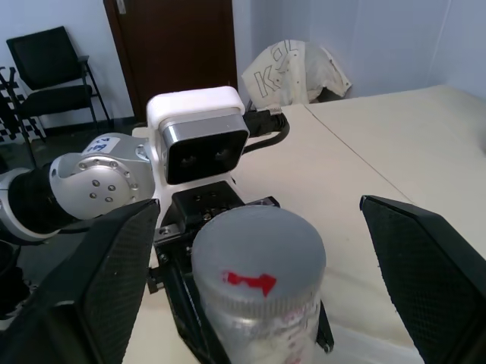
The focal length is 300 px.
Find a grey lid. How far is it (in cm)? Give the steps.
Pixel: (263, 248)
Endpoints: (192, 261), (325, 261)
Size in the image = 325 - 192 = 133 px
Real size ≈ 4.4 cm
Distance = focal length · real size / size in the image = 300 · 4.4 / 133 = 9.9 cm
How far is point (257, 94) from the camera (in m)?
1.453
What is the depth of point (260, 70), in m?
1.418
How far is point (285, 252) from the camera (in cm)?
9.9
